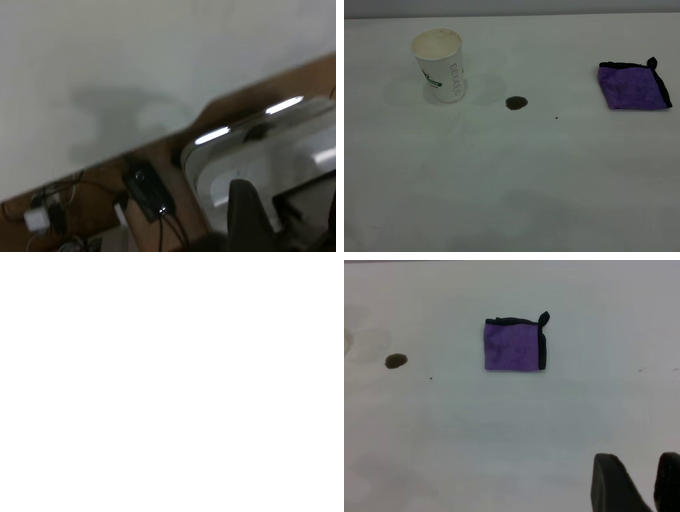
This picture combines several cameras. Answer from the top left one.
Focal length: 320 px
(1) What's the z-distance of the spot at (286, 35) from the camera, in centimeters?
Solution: 48
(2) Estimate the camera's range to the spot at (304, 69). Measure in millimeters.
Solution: 628
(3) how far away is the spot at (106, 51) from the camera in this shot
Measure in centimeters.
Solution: 44
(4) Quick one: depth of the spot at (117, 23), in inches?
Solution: 17
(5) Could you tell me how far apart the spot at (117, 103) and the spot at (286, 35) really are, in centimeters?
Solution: 27
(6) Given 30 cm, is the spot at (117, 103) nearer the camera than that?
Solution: nope
